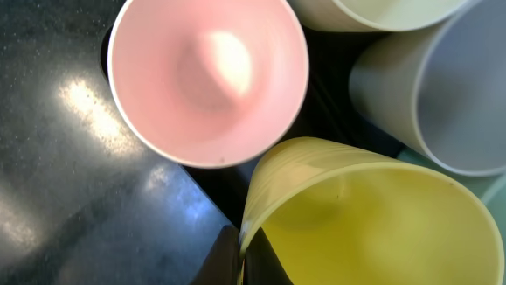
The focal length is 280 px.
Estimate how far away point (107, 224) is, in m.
0.213
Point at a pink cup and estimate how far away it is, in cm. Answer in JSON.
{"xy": [227, 53], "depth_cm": 15.3}
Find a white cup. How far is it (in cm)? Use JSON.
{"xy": [431, 79], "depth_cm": 16.7}
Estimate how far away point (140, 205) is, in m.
0.212
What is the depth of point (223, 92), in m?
0.158
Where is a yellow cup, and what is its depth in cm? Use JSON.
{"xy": [381, 231], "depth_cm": 12.8}
